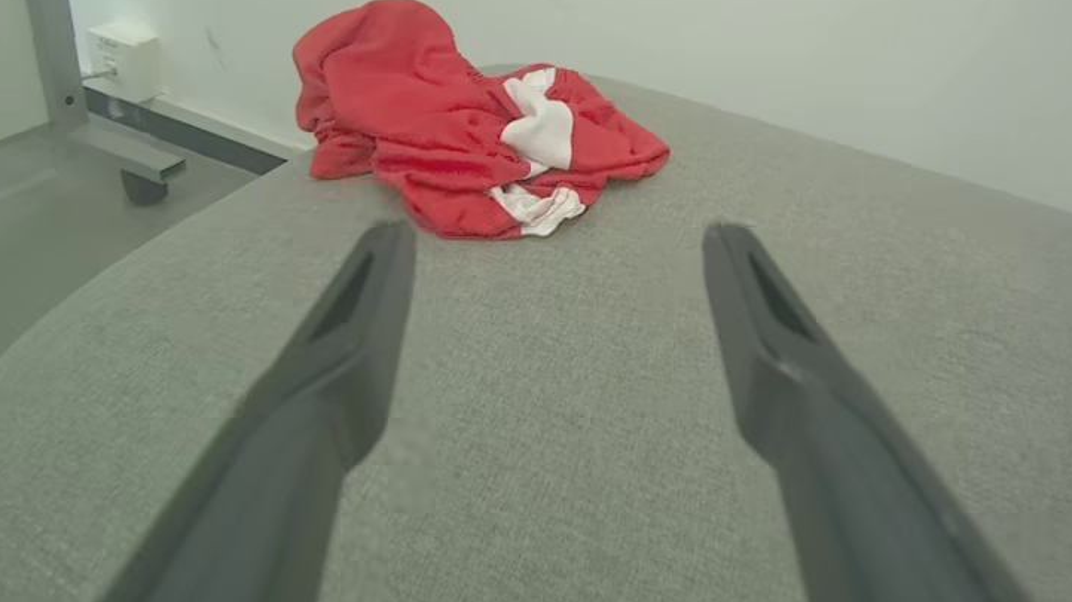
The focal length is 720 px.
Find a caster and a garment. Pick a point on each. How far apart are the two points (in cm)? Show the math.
Caster: pixel (147, 191), depth ≈ 91.7 cm
Garment: pixel (472, 121), depth ≈ 39.0 cm
Difference across the image ≈ 46.2 cm
Depth difference = 91.7 - 39.0 = 52.7 cm
Distance = √(difference across the image² + depth difference²) = √(46.2² + 52.7²) = 70.1 cm
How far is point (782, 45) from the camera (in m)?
0.70
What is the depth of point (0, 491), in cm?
23.3
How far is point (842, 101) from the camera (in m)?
0.70
